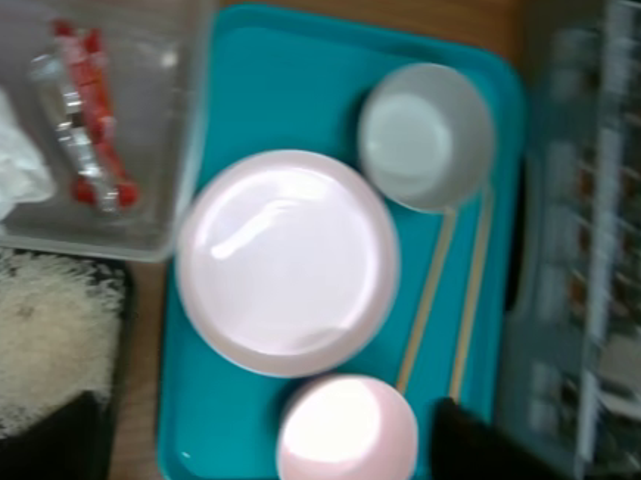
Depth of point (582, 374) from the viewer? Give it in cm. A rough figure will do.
About 40 cm

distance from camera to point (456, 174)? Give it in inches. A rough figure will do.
About 17 in

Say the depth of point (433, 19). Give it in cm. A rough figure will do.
About 45 cm

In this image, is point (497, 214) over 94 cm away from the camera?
No

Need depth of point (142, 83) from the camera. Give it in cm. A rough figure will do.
About 37 cm

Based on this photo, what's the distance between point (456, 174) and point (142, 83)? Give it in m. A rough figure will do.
About 0.27 m

